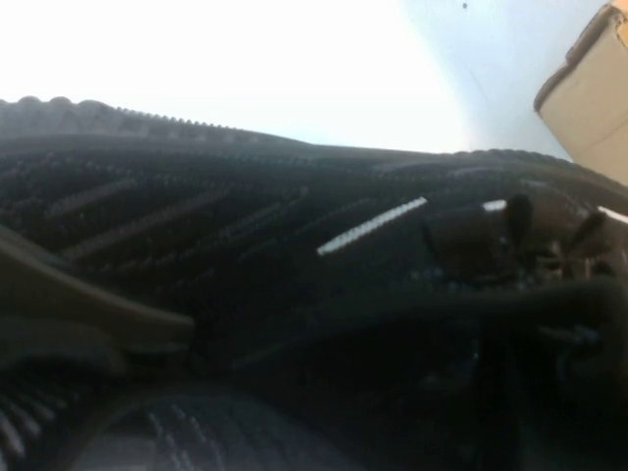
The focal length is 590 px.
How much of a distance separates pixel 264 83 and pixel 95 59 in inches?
4.67

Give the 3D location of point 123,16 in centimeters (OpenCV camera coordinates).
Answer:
(-12.3, -15.2, 40.1)

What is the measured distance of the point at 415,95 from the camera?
361mm

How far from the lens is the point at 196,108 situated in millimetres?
387

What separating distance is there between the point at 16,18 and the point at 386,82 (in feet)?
0.80

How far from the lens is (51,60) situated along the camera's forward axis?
396mm

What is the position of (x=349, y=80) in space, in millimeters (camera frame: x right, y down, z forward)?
(28, -101, 369)

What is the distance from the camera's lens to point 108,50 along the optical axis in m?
0.40

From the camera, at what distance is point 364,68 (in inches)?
14.49

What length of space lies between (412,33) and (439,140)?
0.07 metres

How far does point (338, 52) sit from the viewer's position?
37.2 centimetres

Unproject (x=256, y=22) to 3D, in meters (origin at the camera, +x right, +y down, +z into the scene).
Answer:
(-0.032, -0.142, 0.384)

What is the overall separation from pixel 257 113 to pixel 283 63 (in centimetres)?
3.6

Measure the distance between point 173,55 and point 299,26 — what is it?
0.284 feet

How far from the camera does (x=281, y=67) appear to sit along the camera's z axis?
1.242ft

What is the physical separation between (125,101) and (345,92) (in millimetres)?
148

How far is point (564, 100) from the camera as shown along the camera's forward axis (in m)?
0.30

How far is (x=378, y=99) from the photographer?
365mm
